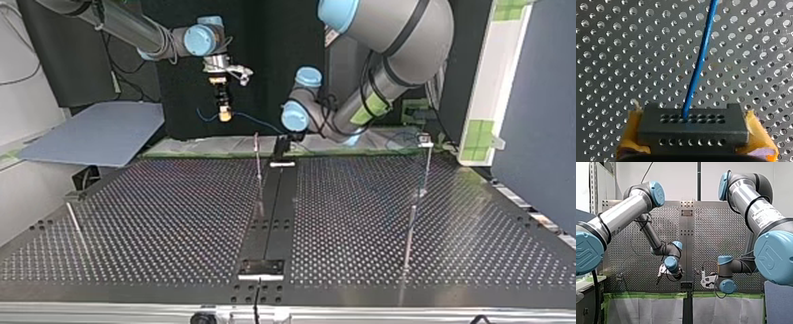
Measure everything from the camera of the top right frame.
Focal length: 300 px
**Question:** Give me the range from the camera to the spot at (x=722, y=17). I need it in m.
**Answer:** 0.352 metres

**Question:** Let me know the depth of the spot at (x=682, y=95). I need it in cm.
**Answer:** 39.6 centimetres

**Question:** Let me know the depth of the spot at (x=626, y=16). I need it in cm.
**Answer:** 36.5 centimetres

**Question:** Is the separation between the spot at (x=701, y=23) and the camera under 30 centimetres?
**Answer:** no

